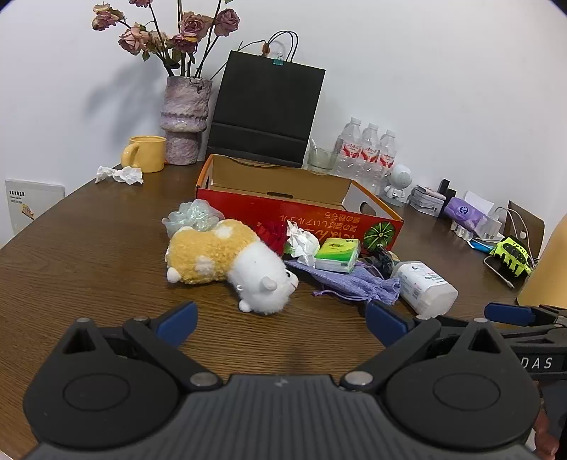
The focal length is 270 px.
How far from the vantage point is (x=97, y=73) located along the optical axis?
57.7 cm

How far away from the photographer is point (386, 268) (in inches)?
14.87

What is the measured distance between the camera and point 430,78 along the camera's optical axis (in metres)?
0.678

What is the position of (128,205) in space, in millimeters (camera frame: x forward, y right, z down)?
(398, -264, -54)

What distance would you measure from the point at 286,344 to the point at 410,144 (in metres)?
0.822

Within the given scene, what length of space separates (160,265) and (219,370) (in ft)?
0.499

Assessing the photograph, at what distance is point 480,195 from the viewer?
90.2 cm

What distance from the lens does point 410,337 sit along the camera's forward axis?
78 millimetres

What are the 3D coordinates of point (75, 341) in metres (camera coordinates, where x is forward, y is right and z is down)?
(0.066, -0.073, 0.037)

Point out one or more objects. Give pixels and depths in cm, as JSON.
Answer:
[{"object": "yellow-white plush toy", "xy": [230, 265], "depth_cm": 26.0}, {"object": "black paper bag", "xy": [266, 109], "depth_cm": 61.5}, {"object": "yellow mug", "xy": [145, 153], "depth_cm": 53.3}, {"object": "crumpled white paper", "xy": [303, 243], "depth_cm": 32.4}, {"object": "green tissue pack", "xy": [338, 253], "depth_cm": 33.8}, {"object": "flower vase", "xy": [184, 120], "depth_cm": 59.3}]

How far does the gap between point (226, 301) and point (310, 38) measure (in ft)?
2.472

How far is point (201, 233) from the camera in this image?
26.7cm

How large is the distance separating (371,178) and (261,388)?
2.719 ft

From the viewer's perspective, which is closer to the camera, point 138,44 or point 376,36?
point 138,44

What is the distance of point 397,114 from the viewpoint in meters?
0.741

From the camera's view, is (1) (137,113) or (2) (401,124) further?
(2) (401,124)

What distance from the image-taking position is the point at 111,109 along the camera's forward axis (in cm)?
64.6

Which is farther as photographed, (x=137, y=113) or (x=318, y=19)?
(x=137, y=113)
